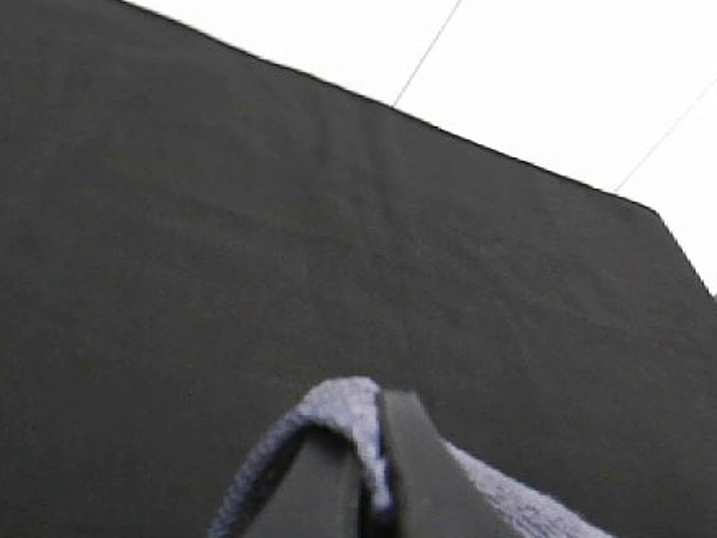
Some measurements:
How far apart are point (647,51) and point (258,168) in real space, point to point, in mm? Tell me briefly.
Approximately 560 mm.
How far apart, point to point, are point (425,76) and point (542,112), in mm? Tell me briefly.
Approximately 173 mm.
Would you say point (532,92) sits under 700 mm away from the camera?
No
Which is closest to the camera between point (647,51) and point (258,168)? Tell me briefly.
Point (258,168), it seems.
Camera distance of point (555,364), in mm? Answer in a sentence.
Its depth is about 760 mm.
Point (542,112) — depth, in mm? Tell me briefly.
Approximately 1053 mm.
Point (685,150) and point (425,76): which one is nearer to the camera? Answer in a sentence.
The nearer one is point (425,76).
